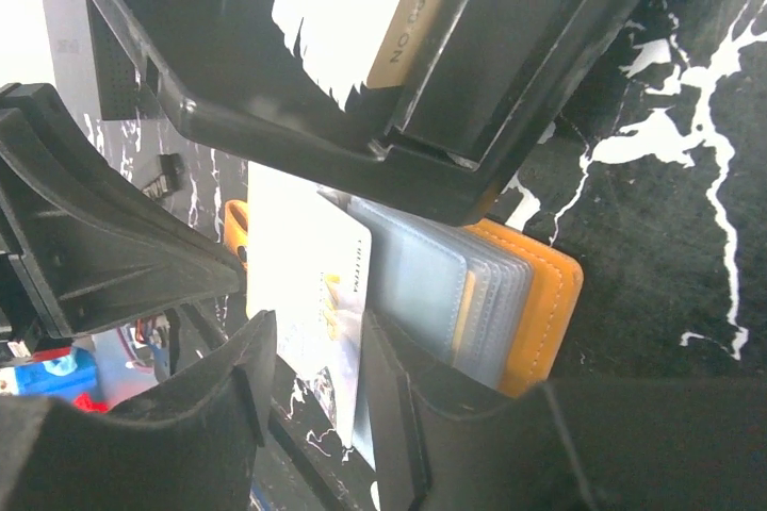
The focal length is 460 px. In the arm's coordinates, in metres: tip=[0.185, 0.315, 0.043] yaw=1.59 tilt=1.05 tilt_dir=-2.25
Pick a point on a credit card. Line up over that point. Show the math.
Credit card: at (310, 267)
Where the gripper would land: (347, 310)
Offset right in the image ≈ -0.025 m
Offset up in the image ≈ 0.008 m
Image right, in the arm's axes = (cos(yaw), sin(yaw)) = (cos(1.59), sin(1.59)) = (-0.019, 1.000)
Image up, in the arm's axes = (-sin(yaw), cos(yaw)) = (-1.000, -0.019)
Move = offset right × image right + offset up × image up = -0.025 × (-0.019, 1.000) + 0.008 × (-1.000, -0.019) = (-0.008, -0.025) m
Goal = tip + move = (0.185, 0.315) + (-0.008, -0.025) = (0.177, 0.290) m
Length of the move = √((-0.008)² + (-0.025)²) = 0.026 m
Lined up already (within 0.02 m)? 0.026 ≥ 0.02, so no
